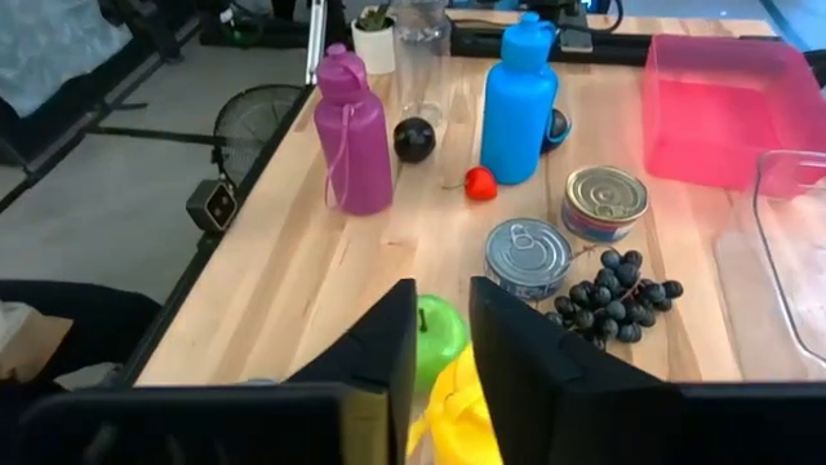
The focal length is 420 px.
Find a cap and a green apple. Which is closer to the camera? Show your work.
Cap: at (529, 36), depth ≈ 40.5 cm
Green apple: at (443, 328), depth ≈ 34.0 cm
Compare the depths: 34.0 < 40.5
Answer: green apple
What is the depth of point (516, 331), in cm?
7.5
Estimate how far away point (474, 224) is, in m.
0.49
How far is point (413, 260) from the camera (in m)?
0.46
